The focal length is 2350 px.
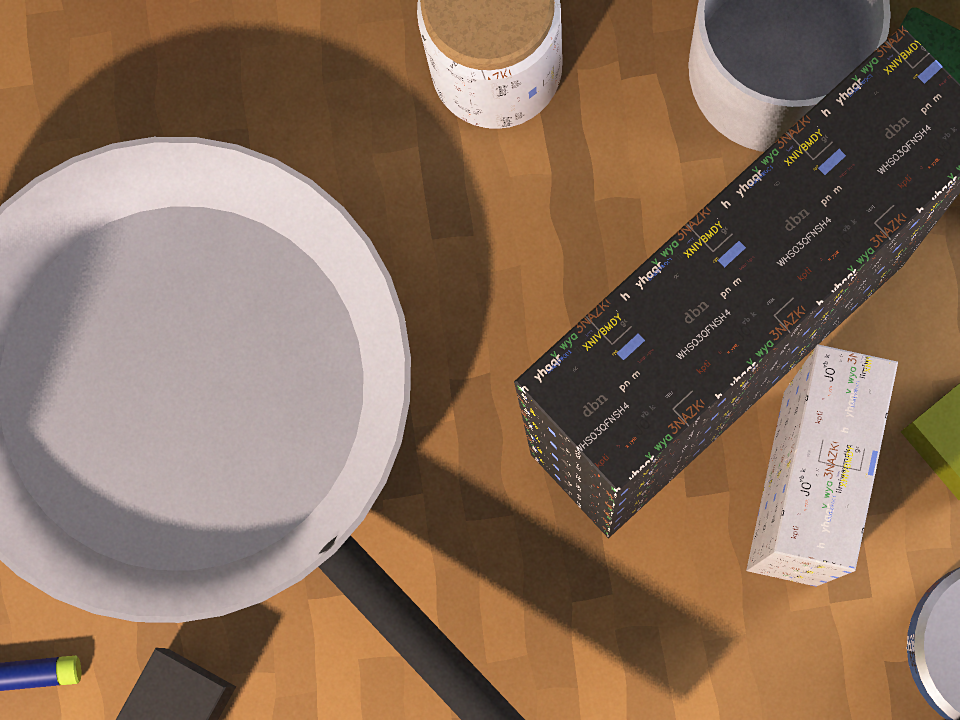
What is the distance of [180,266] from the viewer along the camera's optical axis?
1.20 meters

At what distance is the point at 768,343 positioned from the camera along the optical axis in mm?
886

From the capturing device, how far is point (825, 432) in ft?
3.30

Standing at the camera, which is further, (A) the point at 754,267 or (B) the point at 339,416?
(B) the point at 339,416

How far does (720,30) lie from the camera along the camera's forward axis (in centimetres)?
120.1

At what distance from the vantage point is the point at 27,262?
1189mm

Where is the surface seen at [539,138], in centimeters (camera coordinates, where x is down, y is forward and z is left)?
(-11.3, 120.2, -3.0)

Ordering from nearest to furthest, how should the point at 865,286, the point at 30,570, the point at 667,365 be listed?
the point at 667,365, the point at 865,286, the point at 30,570

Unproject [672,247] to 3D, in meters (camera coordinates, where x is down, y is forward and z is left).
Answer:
(-0.043, 0.893, -0.073)

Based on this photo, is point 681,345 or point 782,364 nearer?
point 681,345

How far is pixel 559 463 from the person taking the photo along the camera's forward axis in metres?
1.04

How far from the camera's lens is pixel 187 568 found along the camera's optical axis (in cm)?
117.6

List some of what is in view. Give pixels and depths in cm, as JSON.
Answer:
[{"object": "pan", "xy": [202, 394], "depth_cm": 118.7}]

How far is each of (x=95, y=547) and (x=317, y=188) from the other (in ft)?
0.70

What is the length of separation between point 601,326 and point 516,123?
0.32m

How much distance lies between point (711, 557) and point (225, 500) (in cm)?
24.5

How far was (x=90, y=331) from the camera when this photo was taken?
1.19 metres

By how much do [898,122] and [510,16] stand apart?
24.7 cm
